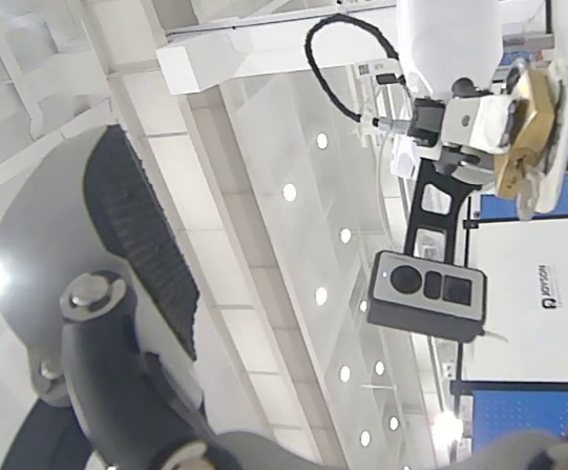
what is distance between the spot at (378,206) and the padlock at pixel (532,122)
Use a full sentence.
The vector from the spot at (378,206) to the padlock at pixel (532,122) has a length of 6.33 m.
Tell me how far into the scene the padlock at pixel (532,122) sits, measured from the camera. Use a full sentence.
From where the picture was taken, the padlock at pixel (532,122) is about 0.17 m away.
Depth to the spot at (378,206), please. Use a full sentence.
The z-distance from the camera to the spot at (378,206) is 6.39 m.
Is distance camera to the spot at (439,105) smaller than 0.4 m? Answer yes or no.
Yes.
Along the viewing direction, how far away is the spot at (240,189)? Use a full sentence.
Relative to the camera, the spot at (240,189) sits at a depth of 5.13 m.
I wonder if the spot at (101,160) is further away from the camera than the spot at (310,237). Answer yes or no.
No.
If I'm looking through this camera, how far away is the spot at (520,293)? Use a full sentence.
The estimated depth of the spot at (520,293) from the camera is 2.96 m.
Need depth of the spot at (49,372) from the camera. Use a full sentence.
The spot at (49,372) is at a depth of 0.09 m.
